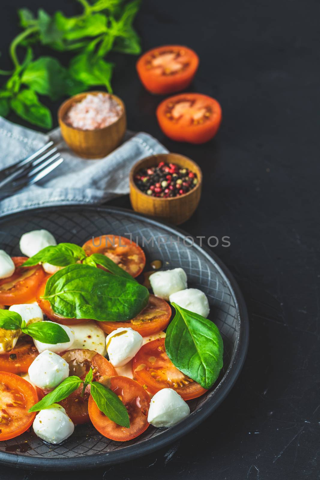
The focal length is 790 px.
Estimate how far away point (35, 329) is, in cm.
52.1
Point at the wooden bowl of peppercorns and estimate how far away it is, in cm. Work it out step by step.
Pixel: (165, 187)
Edges: (129, 180), (200, 192)
Size in the image = sqrt((200 - 129)^2 + (192 - 180)^2) = 72 px
Physical size ≈ 5.8 cm
Distance from the camera = focal length * physical size / size in the image = 790 * 5.8 / 72 = 63.6 cm
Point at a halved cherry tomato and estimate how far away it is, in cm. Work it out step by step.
Pixel: (162, 372)
Edges: (137, 354), (199, 396)
Size in the image = sqrt((199 - 137)^2 + (396 - 354)^2) = 75 px
Physical size ≈ 5.0 cm
Distance from the camera = focal length * physical size / size in the image = 790 * 5.0 / 75 = 52.7 cm
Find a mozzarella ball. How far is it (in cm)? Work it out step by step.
Pixel: (167, 408)
Edges: (148, 419), (183, 400)
Size in the image = sqrt((183 - 148)^2 + (419 - 400)^2) = 40 px
Physical size ≈ 2.5 cm
Distance from the camera = focal length * physical size / size in the image = 790 * 2.5 / 40 = 49.4 cm
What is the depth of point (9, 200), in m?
0.67
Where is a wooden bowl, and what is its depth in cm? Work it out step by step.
Pixel: (166, 205)
Edges: (131, 169), (195, 208)
Size in the image = sqrt((195 - 131)^2 + (208 - 169)^2) = 75 px
Physical size ≈ 6.1 cm
Distance from the camera = focal length * physical size / size in the image = 790 * 6.1 / 75 = 64.3 cm
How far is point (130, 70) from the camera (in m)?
0.83
